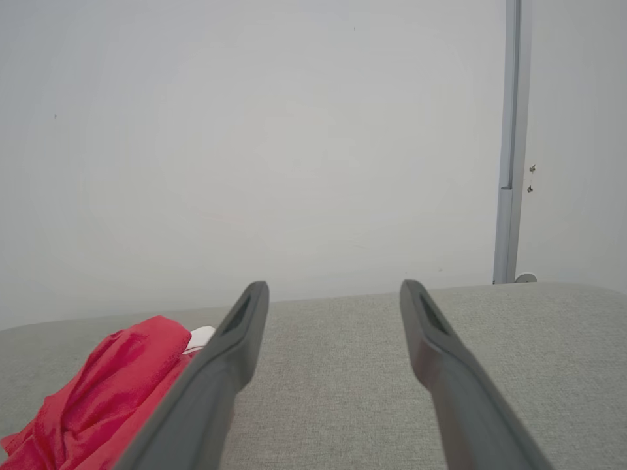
What's the camera depth reading for the garment located at (98, 397)? Answer in a sentence.
Answer: From the look of it, the garment located at (98, 397) is 0.232 m from the camera.
Would you say the spot at pixel (609, 402) or the spot at pixel (307, 343) is farther from the camera? Answer in a sentence.
Answer: Seen from the camera, of the spot at pixel (609, 402) and the spot at pixel (307, 343) the further one is the spot at pixel (307, 343).
How much distance separates the camera from the spot at pixel (413, 328)? Answer in a sentence.
Answer: The distance between the lens and the spot at pixel (413, 328) is 0.087 m.
Tell me the distance from the viewpoint to the spot at pixel (6, 366). Answer in a sentence.
Answer: The z-distance from the camera to the spot at pixel (6, 366) is 0.455 m.
Does the spot at pixel (393, 327) or the spot at pixel (463, 42) sit farther from the camera? Answer in a sentence.
Answer: Given the spot at pixel (393, 327) and the spot at pixel (463, 42), the farther one from the lens is the spot at pixel (463, 42).
How far is the garment located at (98, 397) located from the spot at pixel (463, 42)? Answer in a sentence.
Answer: In the real scene, the garment located at (98, 397) and the spot at pixel (463, 42) are separated by 0.634 m, point to point.
